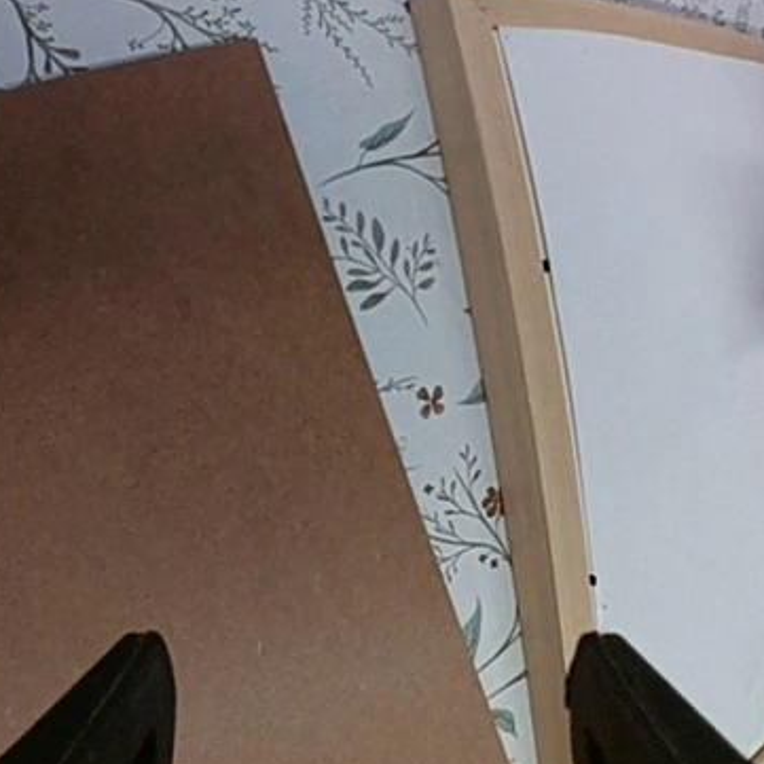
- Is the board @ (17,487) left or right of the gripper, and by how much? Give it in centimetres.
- Left 10.1 cm
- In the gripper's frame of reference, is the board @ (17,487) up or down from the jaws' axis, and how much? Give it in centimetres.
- Down 3.8 cm
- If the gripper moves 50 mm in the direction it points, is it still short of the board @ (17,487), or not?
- Yes
